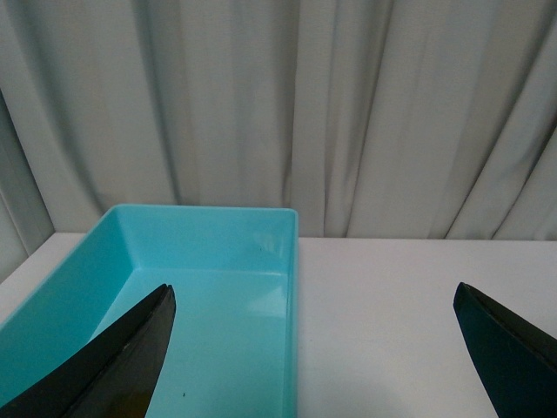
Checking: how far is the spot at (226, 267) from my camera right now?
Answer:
About 0.484 meters from the camera.
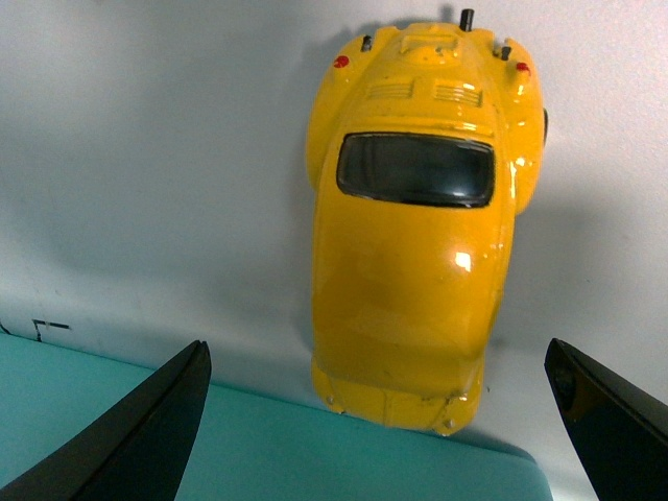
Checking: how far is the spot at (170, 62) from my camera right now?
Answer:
About 0.105 meters from the camera.
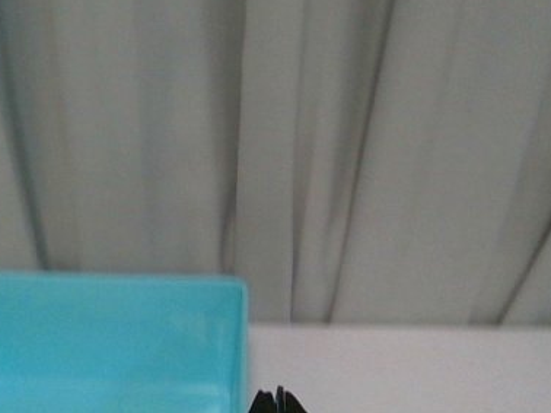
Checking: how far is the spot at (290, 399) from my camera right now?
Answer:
About 0.094 meters from the camera.
